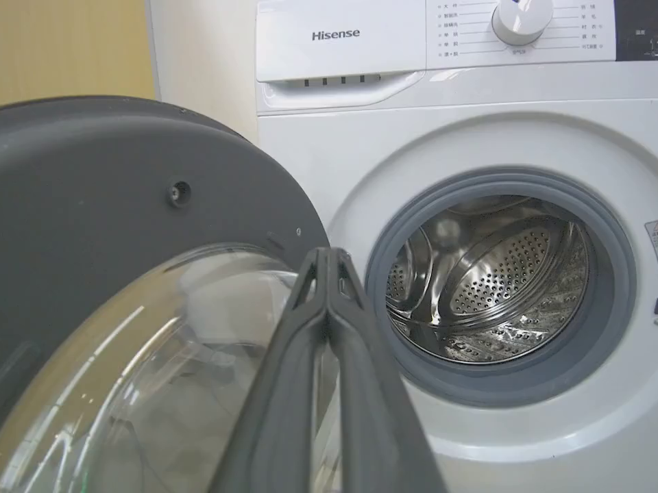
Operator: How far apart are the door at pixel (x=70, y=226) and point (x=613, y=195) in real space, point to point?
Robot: Between the door at pixel (x=70, y=226) and point (x=613, y=195), the distance is 49.5cm.
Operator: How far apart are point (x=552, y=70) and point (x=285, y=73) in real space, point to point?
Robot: Between point (x=552, y=70) and point (x=285, y=73), the distance is 29.6cm.
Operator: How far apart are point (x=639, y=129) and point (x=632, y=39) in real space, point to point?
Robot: Between point (x=639, y=129) and point (x=632, y=39), the distance is 9.5cm.
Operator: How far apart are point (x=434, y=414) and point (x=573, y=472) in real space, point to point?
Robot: Between point (x=434, y=414) and point (x=573, y=472), the distance is 21.1cm.
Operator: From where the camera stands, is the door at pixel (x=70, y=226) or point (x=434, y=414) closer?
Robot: Out of the door at pixel (x=70, y=226) and point (x=434, y=414), closest to the camera is the door at pixel (x=70, y=226).
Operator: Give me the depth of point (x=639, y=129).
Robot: Looking through the camera, point (x=639, y=129) is about 33.4cm away.
